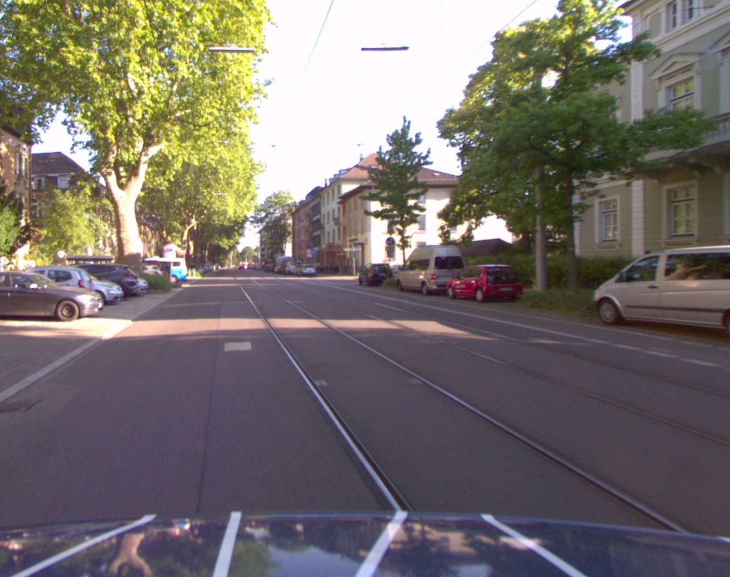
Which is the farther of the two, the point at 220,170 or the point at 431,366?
the point at 220,170

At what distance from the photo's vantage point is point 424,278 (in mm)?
25508

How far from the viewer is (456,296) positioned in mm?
23136

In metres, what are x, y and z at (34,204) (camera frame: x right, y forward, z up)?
(-28.39, 36.34, 7.18)

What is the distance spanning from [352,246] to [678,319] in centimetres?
5151

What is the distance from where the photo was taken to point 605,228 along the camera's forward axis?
82.3ft

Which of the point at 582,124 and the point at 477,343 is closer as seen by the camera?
the point at 477,343

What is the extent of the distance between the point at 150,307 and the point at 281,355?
1144cm

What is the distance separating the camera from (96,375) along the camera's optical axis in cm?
707

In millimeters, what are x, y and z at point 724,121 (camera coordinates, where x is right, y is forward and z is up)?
(10444, 18138, 5161)

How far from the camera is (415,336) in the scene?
11.4 meters

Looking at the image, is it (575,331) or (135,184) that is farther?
(135,184)

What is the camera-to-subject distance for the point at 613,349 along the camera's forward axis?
10.9m

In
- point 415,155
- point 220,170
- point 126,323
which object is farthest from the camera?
point 220,170

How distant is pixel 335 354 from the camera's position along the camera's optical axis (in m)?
8.97

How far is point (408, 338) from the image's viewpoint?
36.2 ft

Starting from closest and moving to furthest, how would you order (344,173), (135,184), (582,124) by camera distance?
(582,124) < (135,184) < (344,173)

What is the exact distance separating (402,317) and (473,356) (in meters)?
6.02

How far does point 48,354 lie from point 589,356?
32.7 ft

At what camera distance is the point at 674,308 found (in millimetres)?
12654

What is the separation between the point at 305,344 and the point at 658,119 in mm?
13949

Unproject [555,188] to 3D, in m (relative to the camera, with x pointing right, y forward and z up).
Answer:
(5.76, 17.84, 3.28)

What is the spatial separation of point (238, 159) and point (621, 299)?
44.9m
